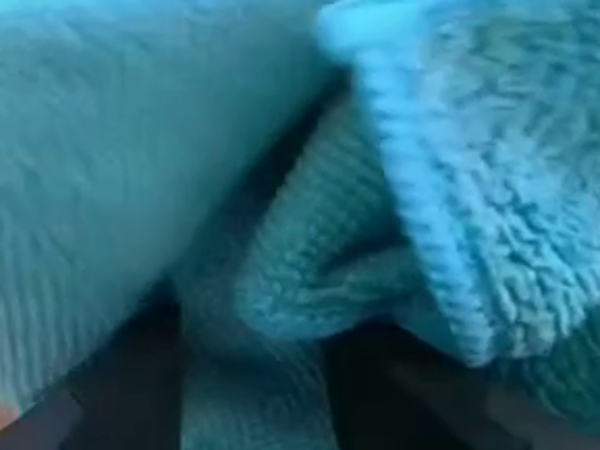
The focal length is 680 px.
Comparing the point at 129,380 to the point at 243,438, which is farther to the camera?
the point at 243,438

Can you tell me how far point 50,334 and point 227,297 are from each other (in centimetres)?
2.5

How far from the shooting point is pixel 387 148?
0.073 meters

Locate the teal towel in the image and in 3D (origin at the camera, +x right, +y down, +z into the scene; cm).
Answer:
(246,399), at (-0.8, 2.5, 9.8)

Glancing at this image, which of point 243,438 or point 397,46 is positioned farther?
point 243,438

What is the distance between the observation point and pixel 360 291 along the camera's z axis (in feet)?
0.278

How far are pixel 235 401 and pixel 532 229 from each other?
0.156 ft

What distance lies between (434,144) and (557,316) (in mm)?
25

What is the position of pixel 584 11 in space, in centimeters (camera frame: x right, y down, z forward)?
(2.8, -2.1, 7.2)

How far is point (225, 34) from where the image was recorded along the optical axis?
0.262 ft

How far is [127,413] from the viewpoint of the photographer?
0.217ft

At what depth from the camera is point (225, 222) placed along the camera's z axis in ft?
0.297

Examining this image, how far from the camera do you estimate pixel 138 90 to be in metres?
0.080

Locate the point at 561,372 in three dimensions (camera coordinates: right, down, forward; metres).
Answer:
(0.031, 0.018, 0.087)

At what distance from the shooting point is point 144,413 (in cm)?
6.8

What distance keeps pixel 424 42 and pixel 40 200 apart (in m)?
0.049

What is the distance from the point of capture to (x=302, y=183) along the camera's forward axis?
8.3 centimetres
